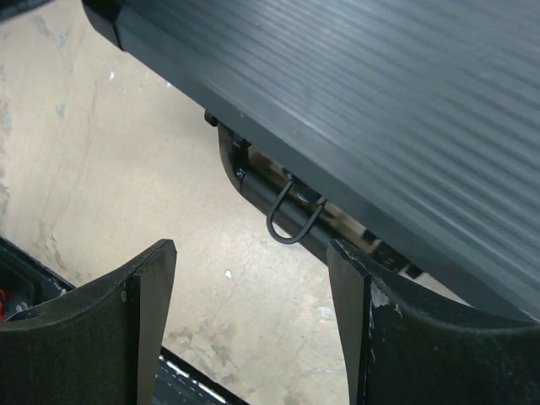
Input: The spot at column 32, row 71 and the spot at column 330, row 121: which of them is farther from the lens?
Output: the spot at column 32, row 71
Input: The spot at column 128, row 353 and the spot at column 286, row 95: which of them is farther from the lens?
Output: the spot at column 286, row 95
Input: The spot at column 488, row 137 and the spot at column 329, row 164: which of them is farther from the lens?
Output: the spot at column 329, row 164
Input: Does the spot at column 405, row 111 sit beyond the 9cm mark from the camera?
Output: yes
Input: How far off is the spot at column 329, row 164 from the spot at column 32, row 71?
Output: 39.8cm
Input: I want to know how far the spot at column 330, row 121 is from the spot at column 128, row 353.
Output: 10.5cm
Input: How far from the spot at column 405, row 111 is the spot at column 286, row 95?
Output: 4.7cm
